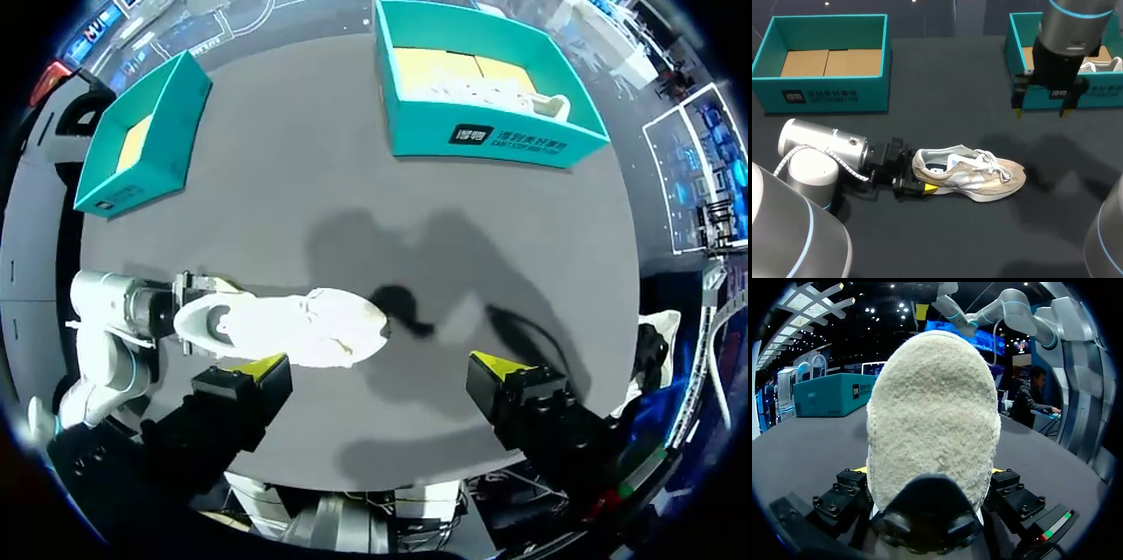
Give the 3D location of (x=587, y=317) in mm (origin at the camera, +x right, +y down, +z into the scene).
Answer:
(416, 98, 359)

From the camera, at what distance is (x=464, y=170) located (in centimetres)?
36.7

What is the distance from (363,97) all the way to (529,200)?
351 mm

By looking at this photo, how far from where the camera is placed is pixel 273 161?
36.4 centimetres

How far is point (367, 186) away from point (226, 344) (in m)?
0.31

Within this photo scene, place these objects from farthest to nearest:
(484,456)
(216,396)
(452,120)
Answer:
(484,456) > (452,120) > (216,396)

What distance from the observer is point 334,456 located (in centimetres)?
33.9

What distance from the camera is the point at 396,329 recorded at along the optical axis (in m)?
0.35

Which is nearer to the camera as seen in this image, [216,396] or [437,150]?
[216,396]

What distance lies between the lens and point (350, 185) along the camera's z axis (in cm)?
36.3

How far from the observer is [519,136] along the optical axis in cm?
28.7

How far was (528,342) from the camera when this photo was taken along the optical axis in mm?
356

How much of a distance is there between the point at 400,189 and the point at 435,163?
7.5cm

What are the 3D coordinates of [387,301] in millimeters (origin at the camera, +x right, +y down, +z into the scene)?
(12, 47, 356)

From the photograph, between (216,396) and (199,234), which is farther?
(199,234)

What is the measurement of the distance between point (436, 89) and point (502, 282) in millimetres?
317

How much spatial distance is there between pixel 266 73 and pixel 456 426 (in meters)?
0.79

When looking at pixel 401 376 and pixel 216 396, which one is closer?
pixel 216 396

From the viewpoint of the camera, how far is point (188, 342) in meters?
0.29

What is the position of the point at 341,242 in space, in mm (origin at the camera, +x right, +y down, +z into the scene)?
(-57, -40, 359)

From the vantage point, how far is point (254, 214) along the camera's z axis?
14.15 inches

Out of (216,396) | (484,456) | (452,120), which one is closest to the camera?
(216,396)

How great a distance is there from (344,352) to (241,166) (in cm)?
35.3
